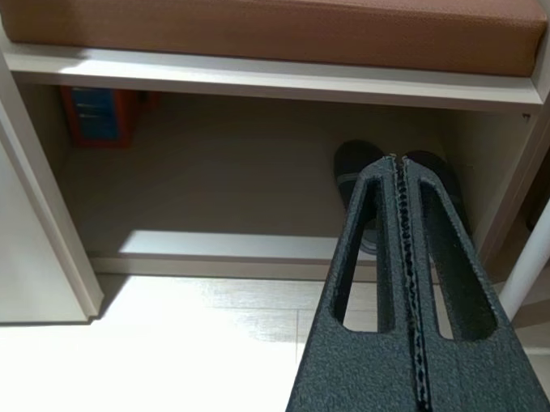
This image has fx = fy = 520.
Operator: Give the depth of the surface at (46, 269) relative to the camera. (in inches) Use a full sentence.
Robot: Measured from the camera, the surface at (46, 269) is 31.2in away.
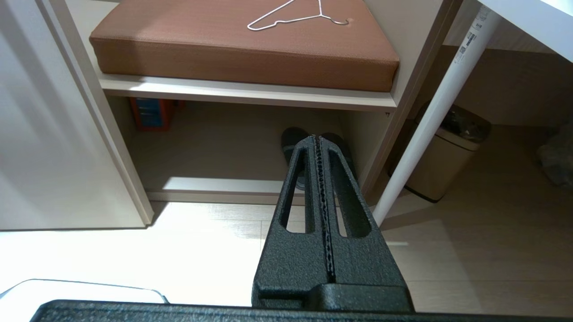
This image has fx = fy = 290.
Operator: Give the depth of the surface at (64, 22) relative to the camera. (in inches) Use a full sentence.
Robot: Measured from the camera, the surface at (64, 22) is 18.0in away.
